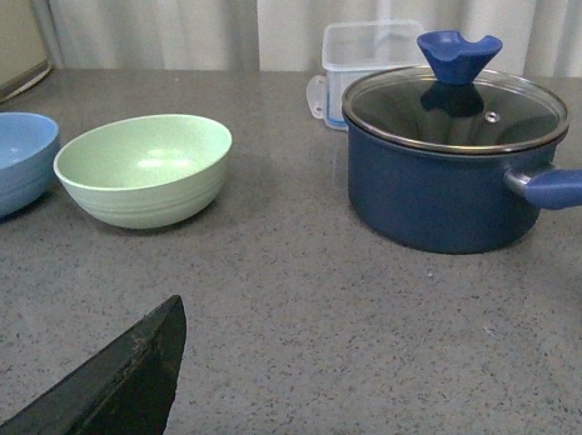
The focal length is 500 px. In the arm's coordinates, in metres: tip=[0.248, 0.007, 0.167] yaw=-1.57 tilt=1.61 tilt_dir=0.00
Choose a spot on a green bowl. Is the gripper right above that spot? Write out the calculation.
Green bowl: at (137, 173)
Going straight down, the gripper lands: below the picture
Gap right in the picture: about -0.191 m
Gap up in the picture: about 0.320 m
Picture right, in the arm's axes = (cos(yaw), sin(yaw)) = (cos(-1.57), sin(-1.57)) = (0.001, -1.000)
Picture up, in the arm's axes = (-sin(yaw), cos(yaw)) = (1.000, 0.001)
Move = gap right * picture right + gap up * picture up = -0.191 * (0.001, -1.000) + 0.320 * (1.000, 0.001) = (0.320, 0.191) m
Goal = tip + move = (0.248, 0.007) + (0.320, 0.191) = (0.568, 0.198) m
Length of the move = sqrt(0.320^2 + 0.191^2) = 0.373 m
Lined up (within 0.02 m)? 0.373 >= 0.02, so no
